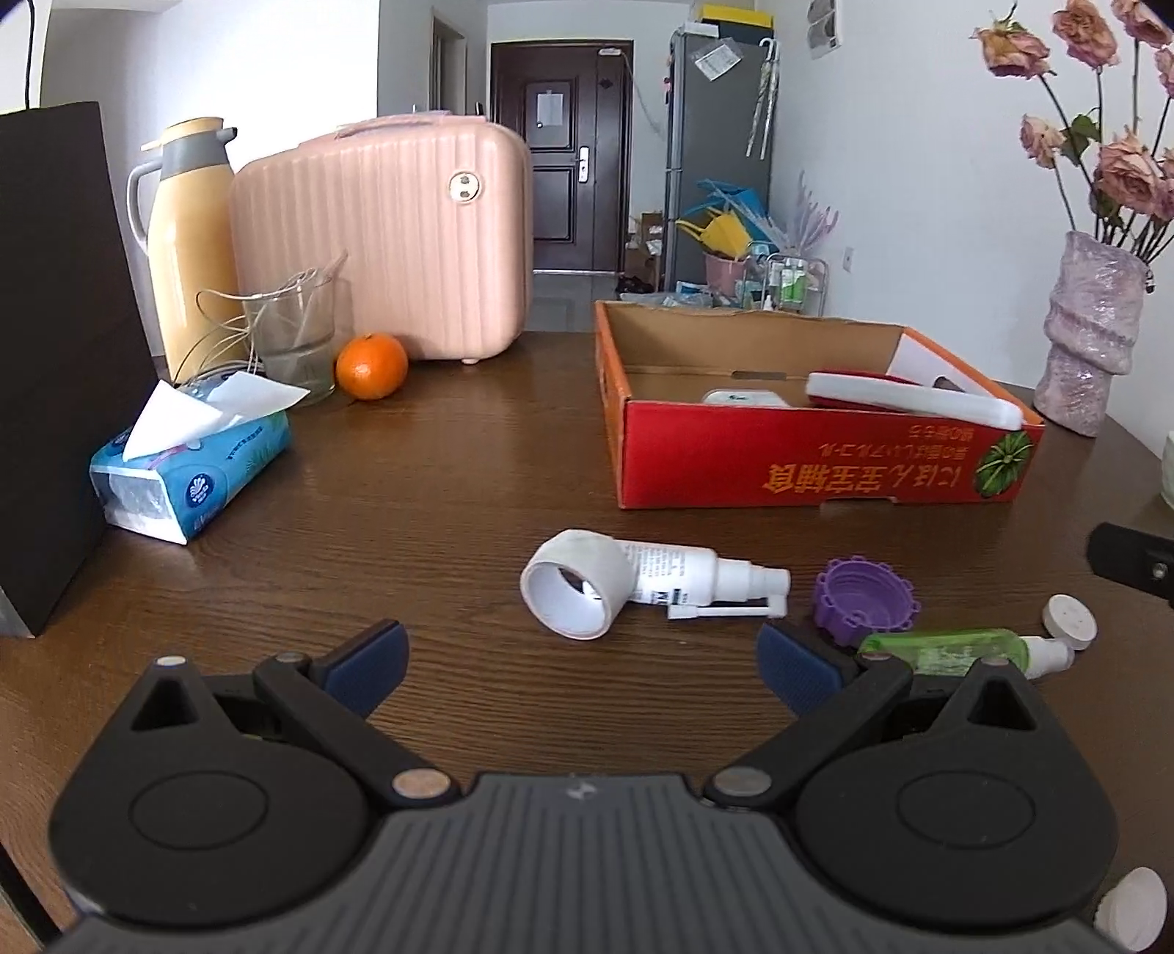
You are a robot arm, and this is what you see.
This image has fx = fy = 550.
Which direction should a lid resting on the grey tape roll be shifted in the image to cover the tissue pack instead, left or right?
Options: right | left
left
To switch this shot from landscape to portrait, suppose you rotate it a quarter turn to the left, counterclockwise. Would the grey tape roll then sit above or below the tissue pack?
Options: below | above
above
